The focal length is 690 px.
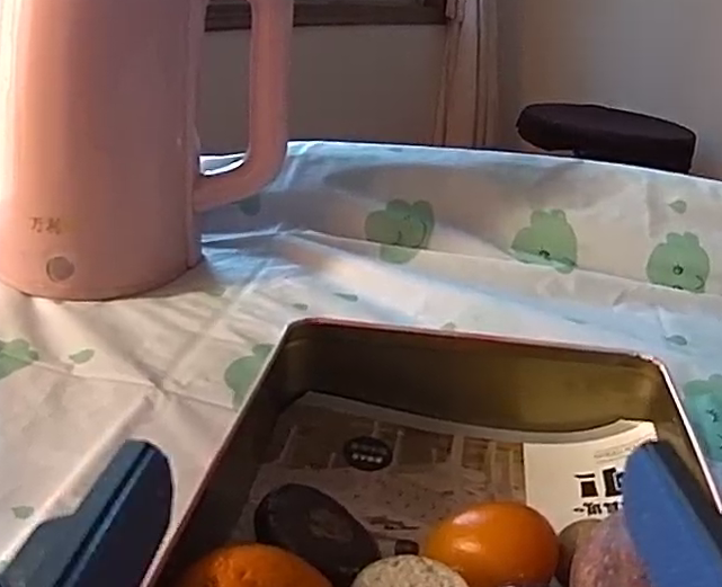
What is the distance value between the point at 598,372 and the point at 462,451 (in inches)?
2.47

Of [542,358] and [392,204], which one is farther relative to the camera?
[392,204]

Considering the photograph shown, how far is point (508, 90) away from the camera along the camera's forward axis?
8.477 feet

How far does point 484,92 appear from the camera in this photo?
2373mm

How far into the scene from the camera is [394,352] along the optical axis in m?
0.273

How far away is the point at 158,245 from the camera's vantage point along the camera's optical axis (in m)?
0.396

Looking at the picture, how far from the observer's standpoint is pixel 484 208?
17.91 inches

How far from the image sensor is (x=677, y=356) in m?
0.330

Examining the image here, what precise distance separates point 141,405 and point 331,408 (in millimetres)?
83

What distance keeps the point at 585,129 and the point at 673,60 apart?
62.8 centimetres

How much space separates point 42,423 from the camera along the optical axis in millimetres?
266

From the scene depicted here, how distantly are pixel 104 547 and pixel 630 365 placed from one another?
220mm

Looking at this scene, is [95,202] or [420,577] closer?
[420,577]

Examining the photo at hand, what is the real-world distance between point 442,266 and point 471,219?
54 millimetres

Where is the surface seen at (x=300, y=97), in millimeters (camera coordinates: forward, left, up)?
(1731, 160, 506)

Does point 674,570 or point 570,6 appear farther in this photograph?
point 570,6

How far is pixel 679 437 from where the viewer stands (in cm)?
21.6

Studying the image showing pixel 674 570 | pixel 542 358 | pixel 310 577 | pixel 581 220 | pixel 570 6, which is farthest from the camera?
pixel 570 6

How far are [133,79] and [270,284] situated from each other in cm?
14.3

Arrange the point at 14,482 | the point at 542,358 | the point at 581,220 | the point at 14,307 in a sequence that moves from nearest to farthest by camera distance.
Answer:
the point at 14,482
the point at 542,358
the point at 14,307
the point at 581,220

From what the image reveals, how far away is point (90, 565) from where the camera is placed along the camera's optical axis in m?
0.083

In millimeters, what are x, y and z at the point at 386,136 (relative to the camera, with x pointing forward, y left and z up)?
(2165, -81, 500)

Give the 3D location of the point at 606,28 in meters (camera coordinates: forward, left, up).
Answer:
(2.336, -0.918, 0.992)
